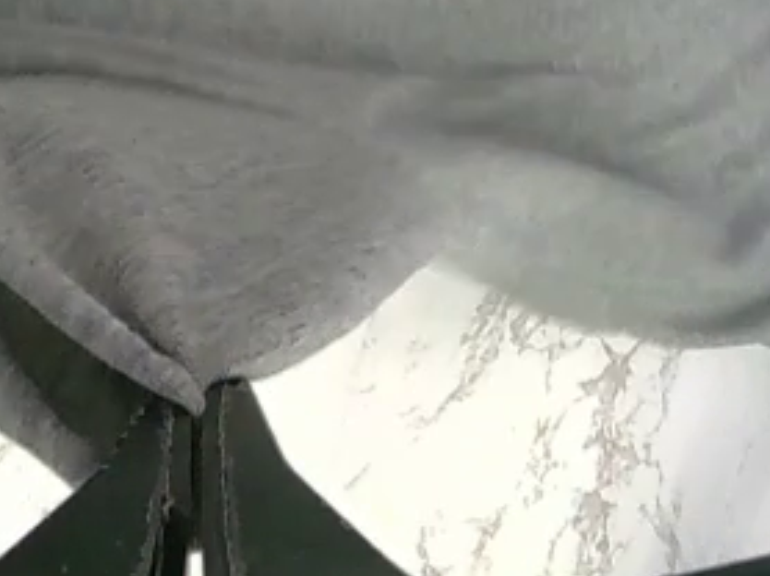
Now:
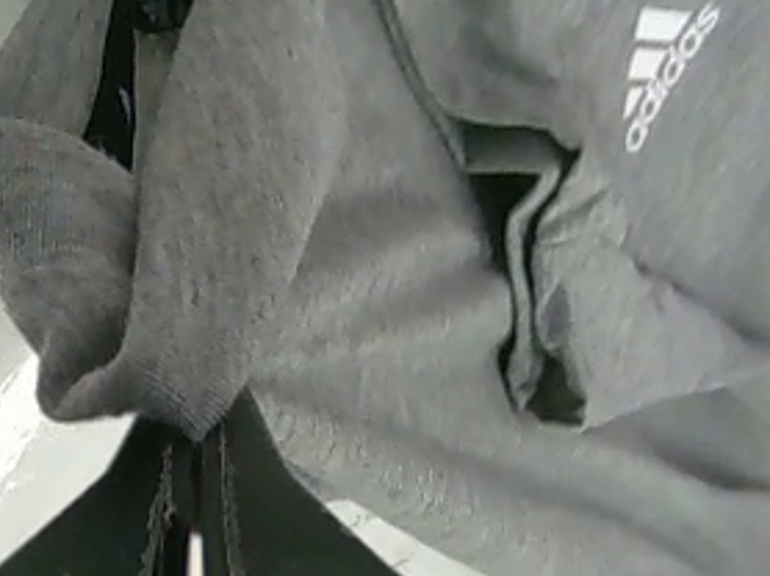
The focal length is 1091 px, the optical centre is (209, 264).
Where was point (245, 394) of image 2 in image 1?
on the gripper
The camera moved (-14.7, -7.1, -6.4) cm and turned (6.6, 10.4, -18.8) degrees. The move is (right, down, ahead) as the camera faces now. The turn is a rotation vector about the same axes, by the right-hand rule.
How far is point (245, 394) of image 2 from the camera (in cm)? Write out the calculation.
Same point in image 1: it moves with the camera, so can't triangulate
Depth by eye ≈ 13.3 cm
